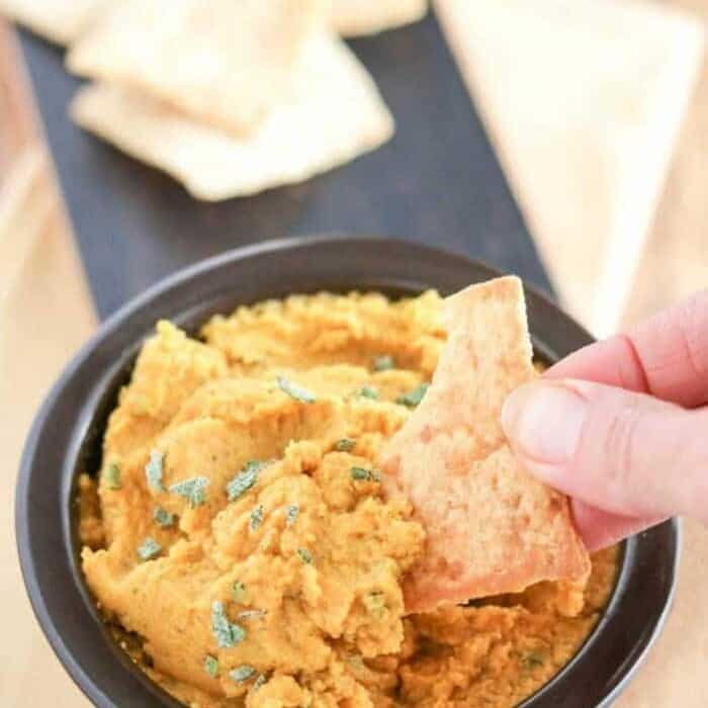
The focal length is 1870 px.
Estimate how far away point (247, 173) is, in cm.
46.2
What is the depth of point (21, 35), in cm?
50.4
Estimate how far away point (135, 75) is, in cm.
47.3
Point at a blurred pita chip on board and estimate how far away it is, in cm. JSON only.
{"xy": [262, 155], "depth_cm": 46.9}
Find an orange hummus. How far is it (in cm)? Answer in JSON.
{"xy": [298, 523], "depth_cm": 31.7}
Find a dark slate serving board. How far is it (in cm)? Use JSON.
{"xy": [345, 198], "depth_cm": 47.2}
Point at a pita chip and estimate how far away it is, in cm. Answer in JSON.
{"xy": [478, 465], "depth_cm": 32.1}
